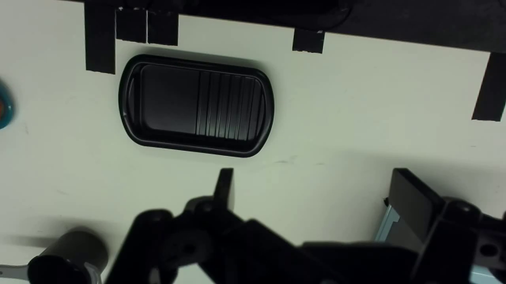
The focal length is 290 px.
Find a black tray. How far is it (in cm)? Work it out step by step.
Location: (197, 105)
Edge pixels: (119, 97), (273, 115)
Apparent size = √((273 − 119)² + (115 − 97)²) = 155 px
True size ≈ 25.9 cm
Depth = focal length × true size / apparent size = 290 × 25.9 / 155 = 48.5 cm
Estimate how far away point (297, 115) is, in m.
0.511
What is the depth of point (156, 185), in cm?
55.7
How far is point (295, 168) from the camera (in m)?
0.542
